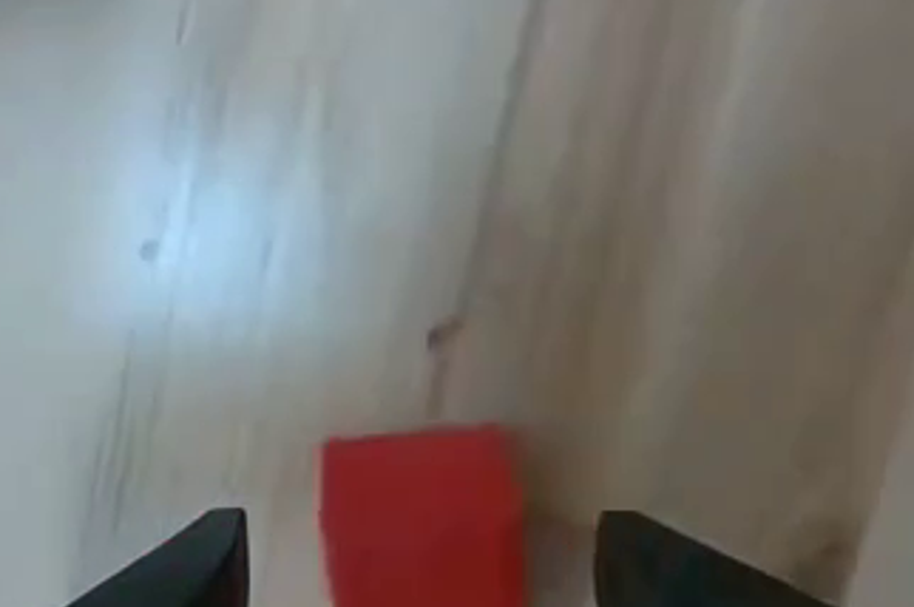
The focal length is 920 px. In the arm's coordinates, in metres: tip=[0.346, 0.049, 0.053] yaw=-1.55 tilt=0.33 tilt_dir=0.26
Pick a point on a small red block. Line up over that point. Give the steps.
Small red block: pixel (421, 605)
Going straight down, the gripper lands at: (432, 518)
Error right in the picture ≈ -0.001 m
Error up in the picture ≈ -0.014 m
Picture right, in the arm's axes = (cos(yaw), sin(yaw)) = (cos(-1.55), sin(-1.55)) = (0.021, -1.000)
Picture up, in the arm's axes = (-sin(yaw), cos(yaw)) = (1.000, 0.021)
Move = error right · picture right + error up · picture up = -0.001 · (0.021, -1.000) + (-0.014) · (1.000, 0.021) = (-0.014, 0.001) m
Target = tip + move = (0.346, 0.049) + (-0.014, 0.001) = (0.332, 0.050) m
Distance to move = √((-0.014)² + 0.001²) = 0.014 m
Lined up to begin with (within 0.02 m)? 0.014 < 0.02, so yes
